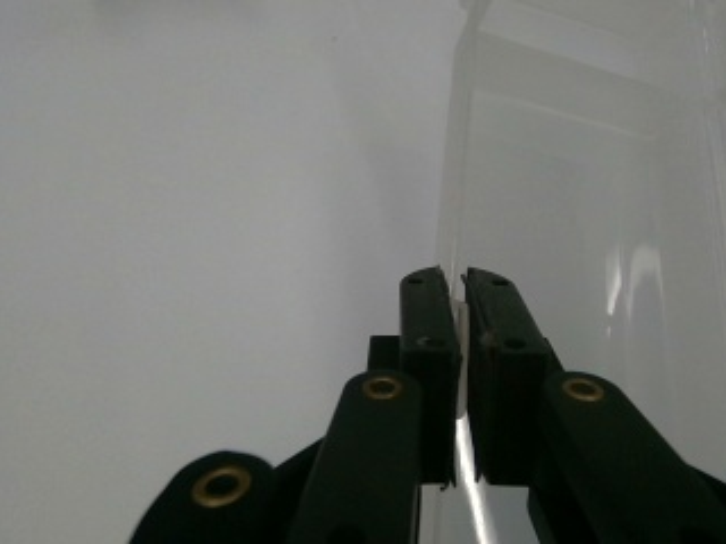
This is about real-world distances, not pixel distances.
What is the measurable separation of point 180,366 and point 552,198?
14.7 cm

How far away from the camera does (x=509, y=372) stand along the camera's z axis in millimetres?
73

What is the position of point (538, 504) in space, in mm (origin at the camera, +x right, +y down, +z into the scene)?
(26, 35, 71)

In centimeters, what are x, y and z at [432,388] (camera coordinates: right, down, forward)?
(1.1, 1.8, 7.7)

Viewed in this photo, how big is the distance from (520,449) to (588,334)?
0.108 m

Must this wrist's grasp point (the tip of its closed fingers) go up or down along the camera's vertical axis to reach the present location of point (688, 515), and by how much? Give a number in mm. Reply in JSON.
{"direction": "down", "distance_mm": 16}

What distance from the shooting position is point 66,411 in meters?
0.151

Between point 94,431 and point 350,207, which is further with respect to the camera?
point 350,207

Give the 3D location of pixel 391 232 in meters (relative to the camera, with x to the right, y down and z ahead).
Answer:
(0.011, -0.014, 0.178)

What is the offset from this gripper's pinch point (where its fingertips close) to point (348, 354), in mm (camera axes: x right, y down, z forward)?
(-22, 18, 47)

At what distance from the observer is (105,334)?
0.161 m

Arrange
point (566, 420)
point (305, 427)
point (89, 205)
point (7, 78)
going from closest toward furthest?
point (566, 420) < point (305, 427) < point (89, 205) < point (7, 78)

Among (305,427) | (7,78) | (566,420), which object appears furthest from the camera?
(7,78)

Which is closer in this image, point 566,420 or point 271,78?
point 566,420

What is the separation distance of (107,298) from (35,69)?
0.114 metres

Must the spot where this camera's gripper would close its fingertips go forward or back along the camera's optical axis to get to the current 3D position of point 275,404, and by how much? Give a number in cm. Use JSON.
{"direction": "forward", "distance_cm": 4.0}

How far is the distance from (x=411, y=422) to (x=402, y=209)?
4.94 inches

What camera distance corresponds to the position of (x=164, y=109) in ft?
0.665

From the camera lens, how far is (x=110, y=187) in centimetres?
18.6

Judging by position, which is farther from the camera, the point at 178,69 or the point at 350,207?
the point at 178,69

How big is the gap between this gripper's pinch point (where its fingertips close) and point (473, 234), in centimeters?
7.6

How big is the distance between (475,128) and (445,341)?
0.477ft

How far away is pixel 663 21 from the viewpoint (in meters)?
0.232

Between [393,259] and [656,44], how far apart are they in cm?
17.8

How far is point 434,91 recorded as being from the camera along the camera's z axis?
0.685 ft

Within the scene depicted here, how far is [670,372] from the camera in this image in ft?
0.543

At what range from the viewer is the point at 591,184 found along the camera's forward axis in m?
0.194
